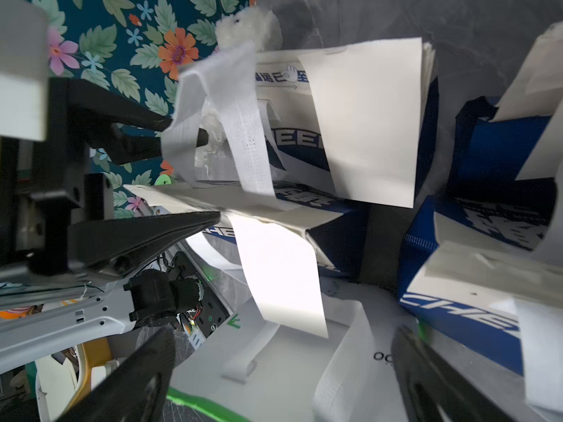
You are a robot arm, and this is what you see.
<question>Figure out the distance from the fingertips to the white takeout receipt @ x=279, y=274.
(1) 23.6 in (2) 3.6 in (3) 6.8 in (4) 12.7 in</question>
<answer>(2) 3.6 in</answer>
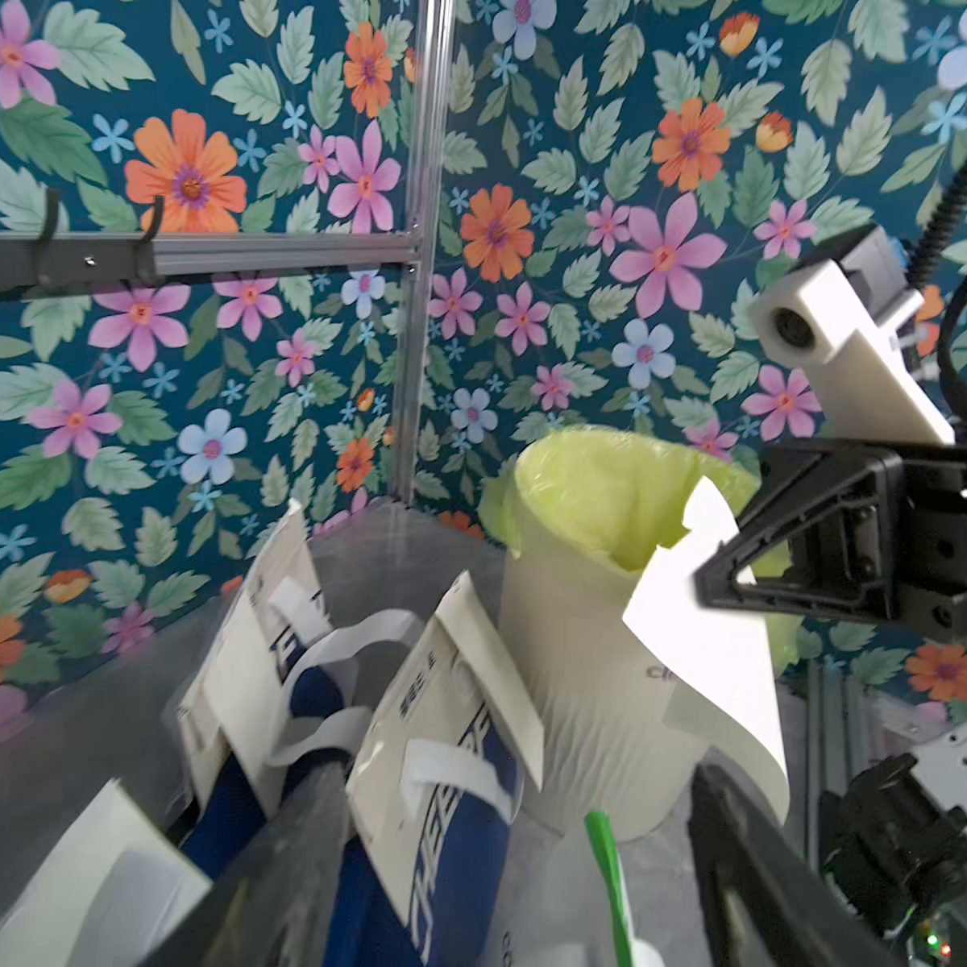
<question>Figure out the distance from the fingertips to the bin @ x=573, y=688.
(1) 9.1 in (2) 14.4 in</question>
<answer>(2) 14.4 in</answer>
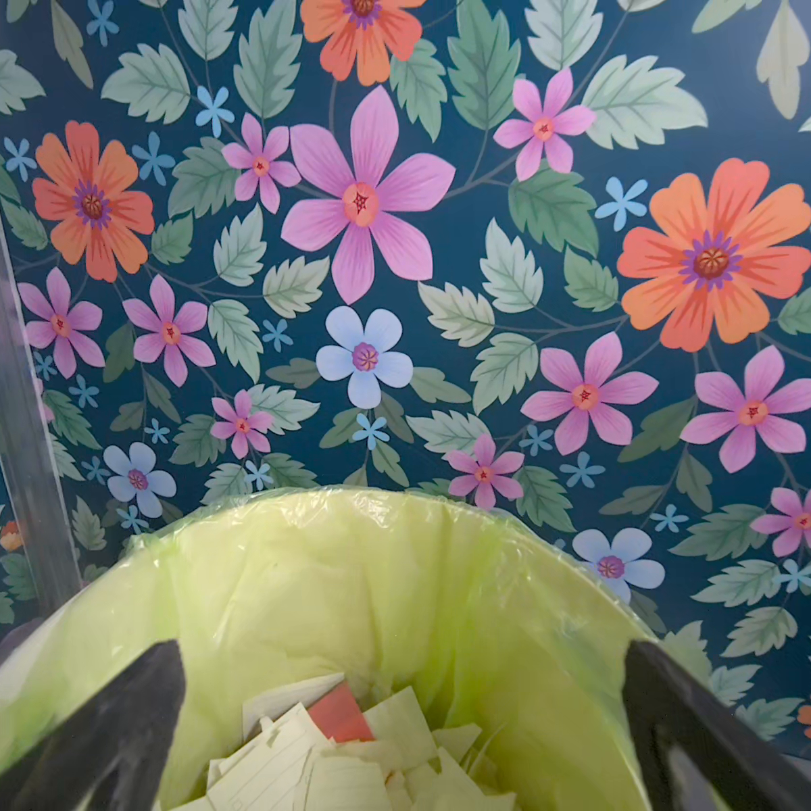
<question>Figure out the distance from the fingertips to the takeout receipts @ x=316, y=757.
(1) 13.9 in (2) 9.3 in</question>
<answer>(2) 9.3 in</answer>
